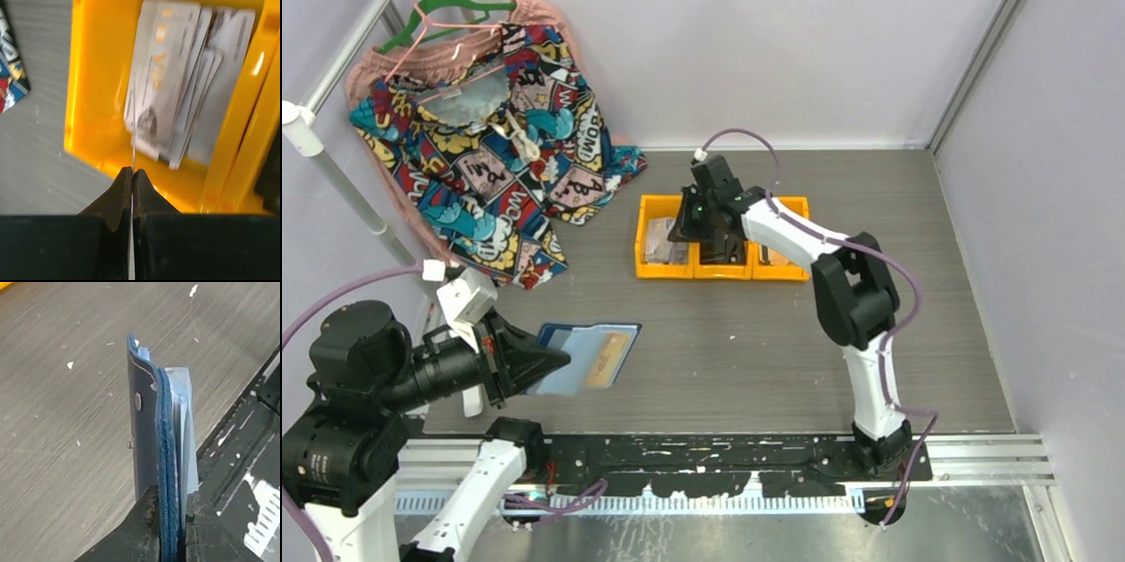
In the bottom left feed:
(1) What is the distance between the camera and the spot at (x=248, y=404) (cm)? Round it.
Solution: 63
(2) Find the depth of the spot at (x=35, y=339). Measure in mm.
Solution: 600
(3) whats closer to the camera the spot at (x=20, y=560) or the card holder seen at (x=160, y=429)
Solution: card holder seen at (x=160, y=429)
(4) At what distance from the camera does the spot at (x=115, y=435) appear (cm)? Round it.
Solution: 57
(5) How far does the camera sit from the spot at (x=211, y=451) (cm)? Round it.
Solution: 59
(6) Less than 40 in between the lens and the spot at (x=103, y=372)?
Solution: yes
